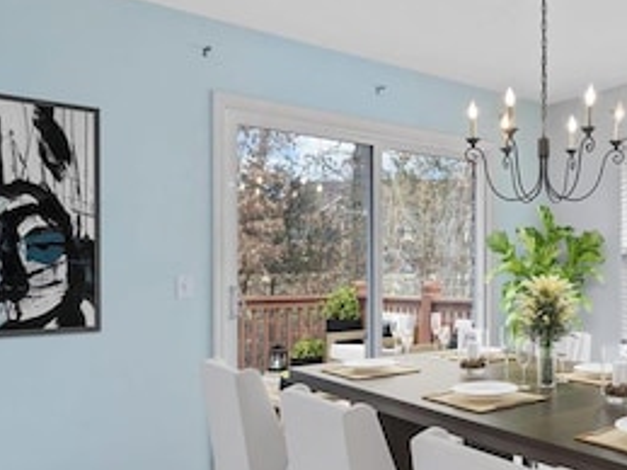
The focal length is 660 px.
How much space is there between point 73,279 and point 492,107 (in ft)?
9.71

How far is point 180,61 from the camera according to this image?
12.2 feet

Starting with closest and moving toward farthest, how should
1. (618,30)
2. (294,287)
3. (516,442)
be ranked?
(516,442), (618,30), (294,287)

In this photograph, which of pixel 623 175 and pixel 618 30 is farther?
pixel 623 175

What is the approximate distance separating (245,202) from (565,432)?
253 cm

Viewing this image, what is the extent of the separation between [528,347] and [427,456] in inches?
63.3

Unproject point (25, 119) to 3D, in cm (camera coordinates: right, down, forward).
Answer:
(-120, -49, 336)

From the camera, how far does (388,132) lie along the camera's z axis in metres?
4.25

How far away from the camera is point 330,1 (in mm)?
3391

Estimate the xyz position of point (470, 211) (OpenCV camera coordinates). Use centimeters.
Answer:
(118, -17, 479)

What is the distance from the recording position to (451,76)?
4.45 meters

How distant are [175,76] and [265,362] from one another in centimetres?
160

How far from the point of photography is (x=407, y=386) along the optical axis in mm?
2474

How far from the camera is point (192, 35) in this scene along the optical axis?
12.3ft

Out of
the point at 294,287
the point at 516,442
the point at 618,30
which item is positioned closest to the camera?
the point at 516,442

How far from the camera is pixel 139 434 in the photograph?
3508 mm

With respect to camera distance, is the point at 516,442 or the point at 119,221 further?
the point at 119,221

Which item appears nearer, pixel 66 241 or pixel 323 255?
pixel 66 241

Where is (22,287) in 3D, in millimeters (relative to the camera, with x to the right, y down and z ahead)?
(-1219, 245, 3332)

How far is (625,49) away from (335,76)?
174cm

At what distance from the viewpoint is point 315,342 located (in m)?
4.08

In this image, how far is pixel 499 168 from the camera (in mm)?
4853

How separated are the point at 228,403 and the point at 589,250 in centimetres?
297
